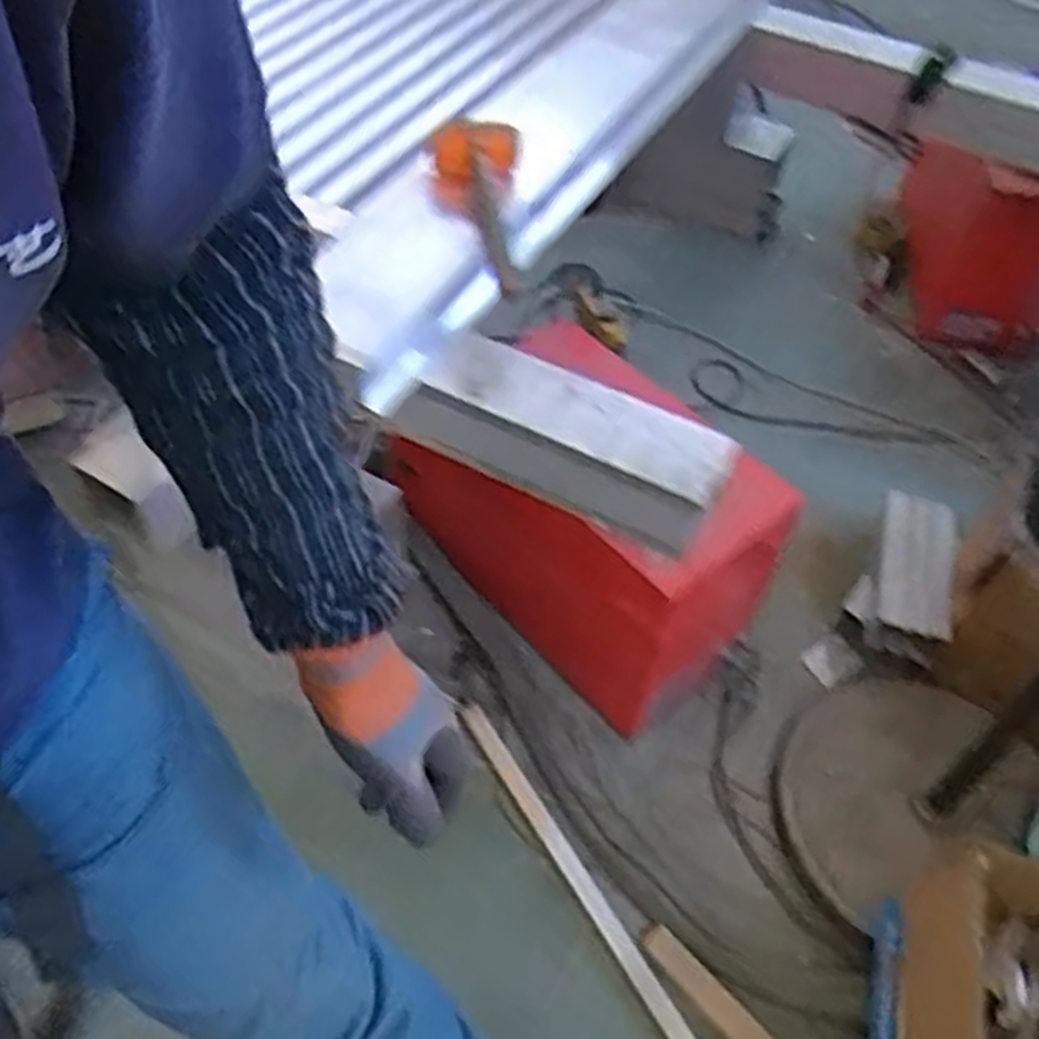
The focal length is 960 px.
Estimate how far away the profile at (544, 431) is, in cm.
101.9
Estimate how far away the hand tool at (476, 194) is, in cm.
110.5
